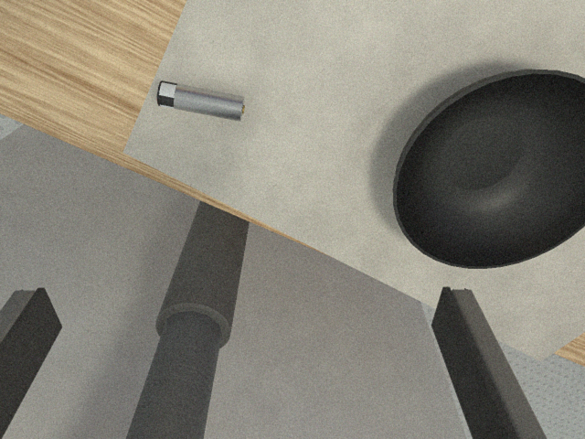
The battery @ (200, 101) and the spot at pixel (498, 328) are 44.4 centimetres apart.
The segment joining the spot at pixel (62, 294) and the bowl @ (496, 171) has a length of 62.9 centimetres.
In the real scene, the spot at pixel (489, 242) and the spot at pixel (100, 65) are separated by 38.7 centimetres, point to point.
